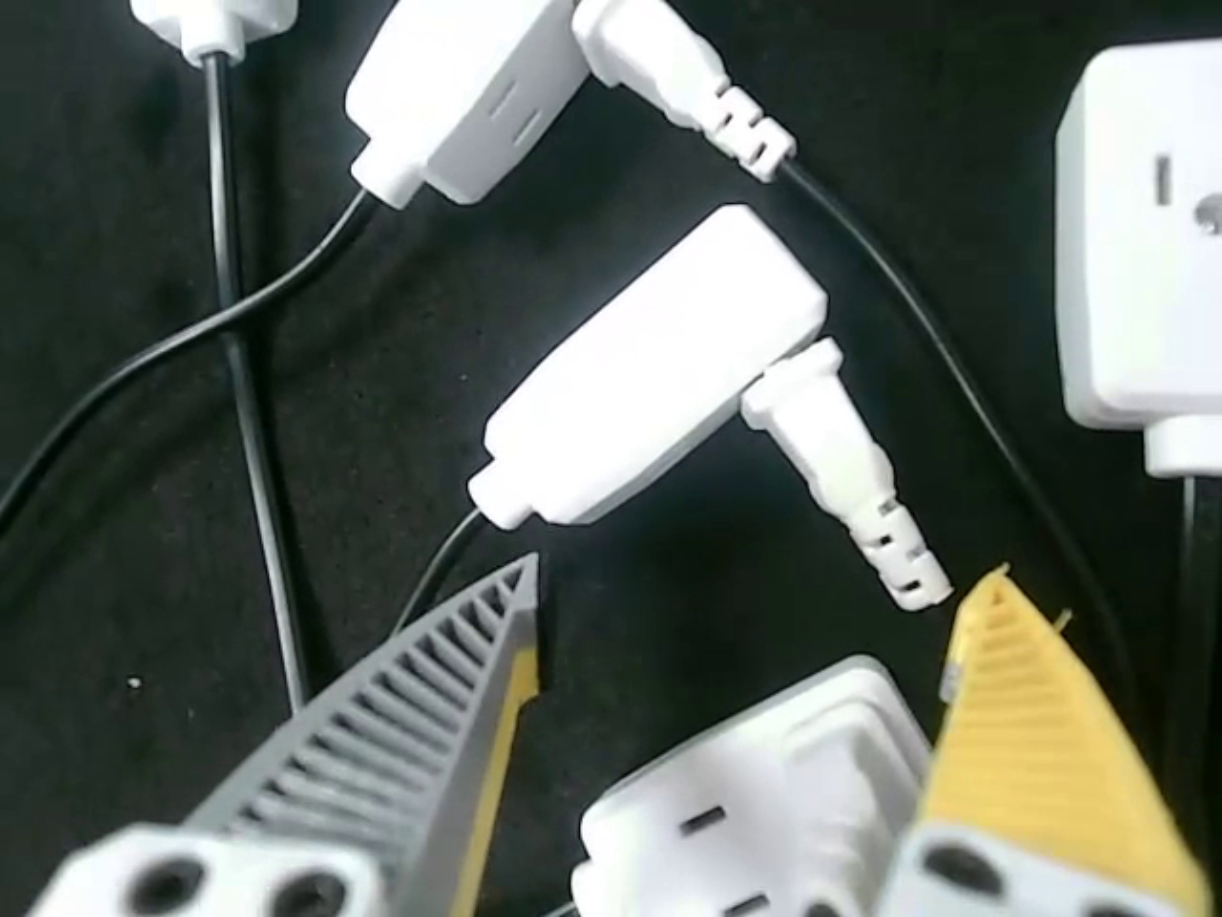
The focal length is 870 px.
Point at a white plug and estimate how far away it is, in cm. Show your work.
Position in the image: (850, 478)
Edges: (781, 361), (891, 596)
Apparent size = sqrt((891 - 781)^2 + (596 - 361)^2) = 259 px
Real size: about 3.7 cm
Distance from the camera = focal length * real size / apparent size = 870 * 3.7 / 259 = 12.4 cm
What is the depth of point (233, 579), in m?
0.160
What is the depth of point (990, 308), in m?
0.130
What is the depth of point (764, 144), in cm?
13.0
